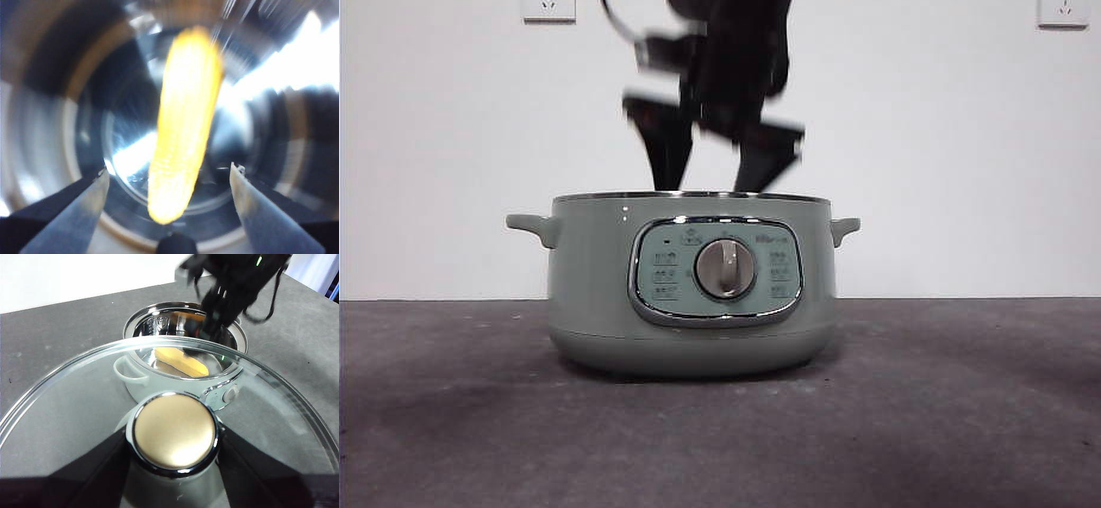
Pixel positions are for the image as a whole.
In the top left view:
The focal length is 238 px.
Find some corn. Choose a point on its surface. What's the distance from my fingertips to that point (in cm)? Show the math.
Where the fingertips would meet: at (173, 172), depth ≈ 13.4 cm
Corn: at (186, 121), depth ≈ 16.3 cm
Ahead = object depth - fingertip depth = 16.3 - 13.4 = 2.9 cm
Right of the fingertips ≈ 0.9 cm
Down from the fingertips ≈ -2.9 cm
Total distance = √(ahead² + right² + down²) = √(2.9² + 0.9² + (-2.9)²) = 4.2 cm
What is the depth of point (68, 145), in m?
0.211
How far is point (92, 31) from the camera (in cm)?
17.5
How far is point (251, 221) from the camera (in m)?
0.107
